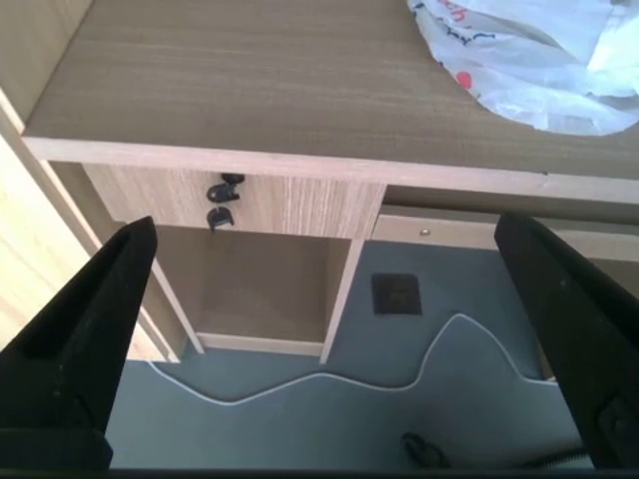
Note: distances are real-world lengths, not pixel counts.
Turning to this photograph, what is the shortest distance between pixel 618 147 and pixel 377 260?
31.23 inches

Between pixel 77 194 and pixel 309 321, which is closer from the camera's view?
pixel 77 194

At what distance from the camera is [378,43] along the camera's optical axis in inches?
17.74

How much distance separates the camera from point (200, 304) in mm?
870

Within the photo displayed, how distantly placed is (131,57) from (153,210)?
0.507ft

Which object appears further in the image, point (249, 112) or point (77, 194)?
point (77, 194)

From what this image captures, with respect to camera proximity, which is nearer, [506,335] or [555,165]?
[555,165]

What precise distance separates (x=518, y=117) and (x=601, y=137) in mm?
76

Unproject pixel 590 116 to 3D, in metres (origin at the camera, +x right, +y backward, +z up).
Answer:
(0.234, -0.391, 0.106)

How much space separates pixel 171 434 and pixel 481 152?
0.846 m

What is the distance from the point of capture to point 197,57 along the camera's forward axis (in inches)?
16.53

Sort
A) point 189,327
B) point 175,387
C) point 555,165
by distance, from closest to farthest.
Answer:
point 555,165 → point 189,327 → point 175,387

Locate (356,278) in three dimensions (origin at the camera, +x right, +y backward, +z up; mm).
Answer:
(99, -1143, -104)

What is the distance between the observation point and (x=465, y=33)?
39.7 cm

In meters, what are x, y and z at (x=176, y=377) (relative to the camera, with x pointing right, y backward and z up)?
(-0.322, -0.961, -0.315)

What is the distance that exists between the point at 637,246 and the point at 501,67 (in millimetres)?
282

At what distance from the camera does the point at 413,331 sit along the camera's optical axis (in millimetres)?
1076

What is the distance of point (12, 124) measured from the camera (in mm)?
336

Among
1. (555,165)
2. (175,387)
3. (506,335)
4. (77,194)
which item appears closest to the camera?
(555,165)

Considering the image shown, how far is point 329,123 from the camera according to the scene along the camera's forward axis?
0.387m

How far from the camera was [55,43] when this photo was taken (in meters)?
0.373

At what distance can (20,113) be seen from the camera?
0.337 metres

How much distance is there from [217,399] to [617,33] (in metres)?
0.908
